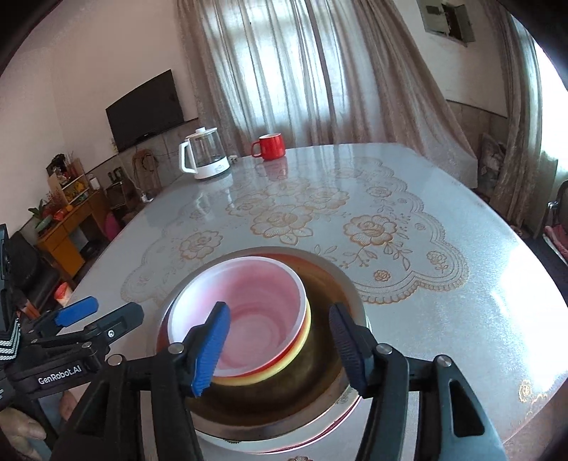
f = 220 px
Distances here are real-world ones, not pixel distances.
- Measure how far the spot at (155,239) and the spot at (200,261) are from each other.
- It's about 18.4 cm.
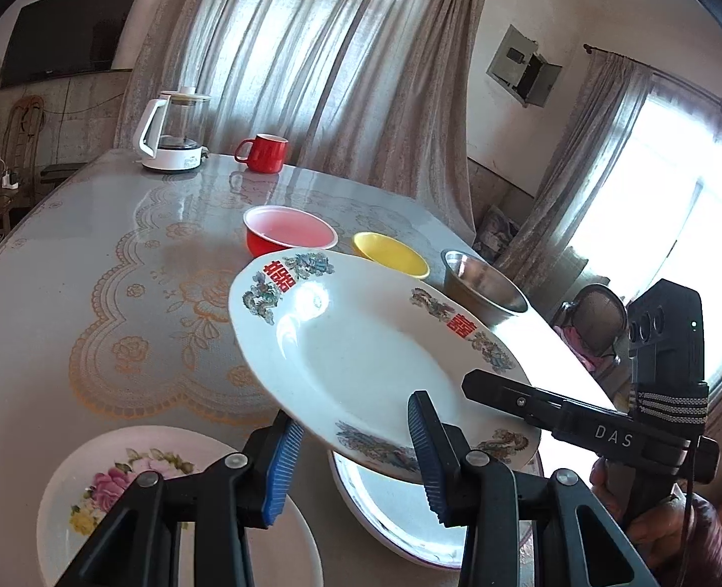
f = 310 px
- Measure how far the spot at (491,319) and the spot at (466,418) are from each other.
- It's about 29.6 cm.
